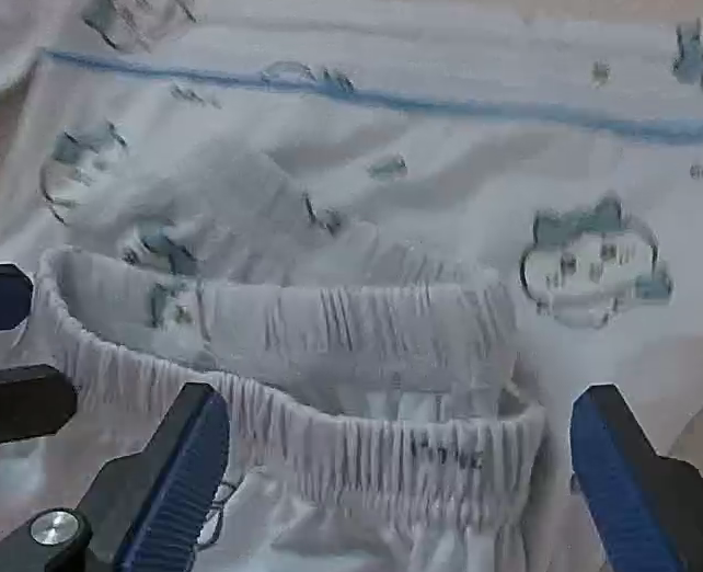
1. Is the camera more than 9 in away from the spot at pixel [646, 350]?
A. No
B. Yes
A.
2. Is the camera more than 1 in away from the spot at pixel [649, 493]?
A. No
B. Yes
B.
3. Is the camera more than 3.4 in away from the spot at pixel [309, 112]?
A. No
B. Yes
B.
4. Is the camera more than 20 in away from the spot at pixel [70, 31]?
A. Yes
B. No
B.
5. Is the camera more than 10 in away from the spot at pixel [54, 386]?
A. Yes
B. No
B.
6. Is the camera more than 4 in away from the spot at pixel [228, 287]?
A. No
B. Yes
B.
